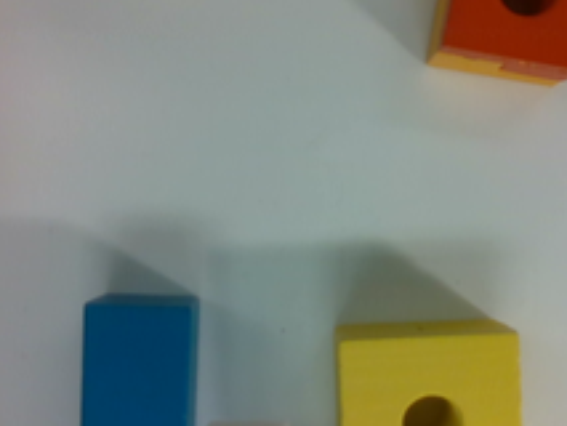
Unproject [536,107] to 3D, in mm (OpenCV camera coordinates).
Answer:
(78, -32, 249)

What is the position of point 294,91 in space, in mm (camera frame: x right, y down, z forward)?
(3, -37, 251)

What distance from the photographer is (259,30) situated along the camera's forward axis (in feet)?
0.82

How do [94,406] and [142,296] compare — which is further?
[142,296]

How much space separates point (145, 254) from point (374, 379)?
0.266 ft

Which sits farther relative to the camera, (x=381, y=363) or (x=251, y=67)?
(x=251, y=67)

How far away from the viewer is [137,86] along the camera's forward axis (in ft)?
0.83

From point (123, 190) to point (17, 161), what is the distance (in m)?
0.03

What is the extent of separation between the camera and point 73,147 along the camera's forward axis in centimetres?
25.3

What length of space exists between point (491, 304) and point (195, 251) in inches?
3.66

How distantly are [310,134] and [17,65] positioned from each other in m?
0.09

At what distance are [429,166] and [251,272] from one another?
64mm

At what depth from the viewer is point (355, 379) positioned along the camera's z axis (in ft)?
0.72

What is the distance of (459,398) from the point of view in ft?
0.72

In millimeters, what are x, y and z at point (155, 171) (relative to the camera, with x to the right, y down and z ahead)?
(-39, -13, 253)

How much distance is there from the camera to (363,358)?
221mm

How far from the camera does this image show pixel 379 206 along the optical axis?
0.25m

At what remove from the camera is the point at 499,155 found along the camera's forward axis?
0.818 ft

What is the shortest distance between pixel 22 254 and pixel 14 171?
0.03 metres

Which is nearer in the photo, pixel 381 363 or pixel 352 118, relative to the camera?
pixel 381 363

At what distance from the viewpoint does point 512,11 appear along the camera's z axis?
0.794ft
